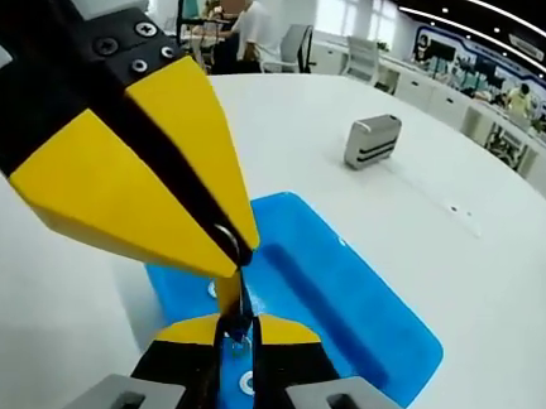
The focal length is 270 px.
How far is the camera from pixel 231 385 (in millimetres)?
138

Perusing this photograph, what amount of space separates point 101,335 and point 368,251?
24.2 cm

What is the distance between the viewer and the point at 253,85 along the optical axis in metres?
0.648

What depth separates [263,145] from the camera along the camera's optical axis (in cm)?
38.7

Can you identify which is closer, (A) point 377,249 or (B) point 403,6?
(A) point 377,249

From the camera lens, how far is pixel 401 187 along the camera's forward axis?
1.182 feet

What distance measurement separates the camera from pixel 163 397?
4.8 cm

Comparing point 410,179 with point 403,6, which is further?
point 403,6

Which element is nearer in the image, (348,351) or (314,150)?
(348,351)

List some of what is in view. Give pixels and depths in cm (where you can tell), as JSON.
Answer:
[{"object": "small ring", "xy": [245, 381]}, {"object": "grey metal block", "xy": [372, 140], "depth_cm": 34.8}, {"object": "tweezers", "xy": [230, 301], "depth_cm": 8.7}, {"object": "container", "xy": [346, 306], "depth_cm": 18.0}]

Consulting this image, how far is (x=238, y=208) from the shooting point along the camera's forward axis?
6.2cm

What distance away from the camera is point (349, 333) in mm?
175

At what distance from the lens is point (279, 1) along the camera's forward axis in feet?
9.118

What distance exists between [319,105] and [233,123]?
0.843ft

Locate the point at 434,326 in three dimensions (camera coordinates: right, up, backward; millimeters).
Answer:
(148, -110, -190)

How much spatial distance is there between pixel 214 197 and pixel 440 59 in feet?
16.894

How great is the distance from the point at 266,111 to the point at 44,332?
0.492 metres

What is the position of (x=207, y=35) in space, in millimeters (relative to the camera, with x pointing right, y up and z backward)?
(-486, 1350, -1785)
